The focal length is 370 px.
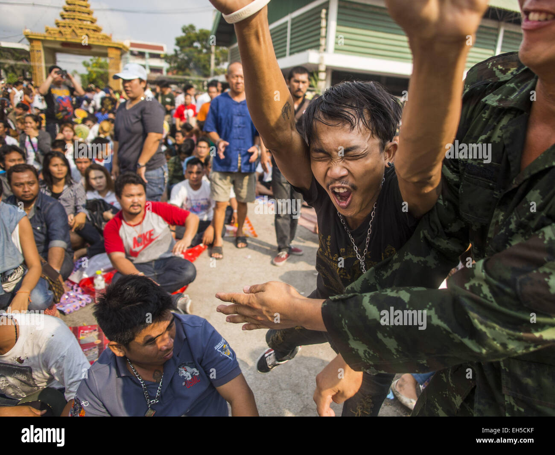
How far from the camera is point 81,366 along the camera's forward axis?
2398 millimetres

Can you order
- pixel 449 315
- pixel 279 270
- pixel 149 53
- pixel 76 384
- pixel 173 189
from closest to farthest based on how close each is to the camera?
pixel 449 315
pixel 76 384
pixel 279 270
pixel 173 189
pixel 149 53

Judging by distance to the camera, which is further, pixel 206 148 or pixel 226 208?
pixel 206 148

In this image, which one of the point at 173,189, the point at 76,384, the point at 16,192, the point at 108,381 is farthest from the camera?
the point at 173,189

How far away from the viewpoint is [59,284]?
11.9ft

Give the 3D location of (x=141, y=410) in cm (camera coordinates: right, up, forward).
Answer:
(-71, -95, 192)

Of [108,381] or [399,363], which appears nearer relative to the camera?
[399,363]

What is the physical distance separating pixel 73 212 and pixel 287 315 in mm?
4569

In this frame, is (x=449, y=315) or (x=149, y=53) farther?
(x=149, y=53)

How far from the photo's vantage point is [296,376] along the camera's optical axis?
2803 millimetres

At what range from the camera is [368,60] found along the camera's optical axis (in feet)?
33.9

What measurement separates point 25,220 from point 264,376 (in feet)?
8.27

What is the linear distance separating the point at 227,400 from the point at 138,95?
4250 millimetres

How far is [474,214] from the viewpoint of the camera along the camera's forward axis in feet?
3.81

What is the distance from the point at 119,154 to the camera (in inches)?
198

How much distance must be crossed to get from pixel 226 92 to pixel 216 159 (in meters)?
0.88

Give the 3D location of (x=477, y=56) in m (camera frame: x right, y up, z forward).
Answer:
(6.19, 5.30, 11.45)

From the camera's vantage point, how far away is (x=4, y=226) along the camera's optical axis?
3.14 metres

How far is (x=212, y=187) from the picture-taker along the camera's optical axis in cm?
502

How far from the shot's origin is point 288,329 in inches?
81.6

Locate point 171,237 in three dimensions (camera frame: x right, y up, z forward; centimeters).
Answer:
(-121, -12, 421)

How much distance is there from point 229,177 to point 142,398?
11.2 feet

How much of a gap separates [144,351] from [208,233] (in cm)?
323
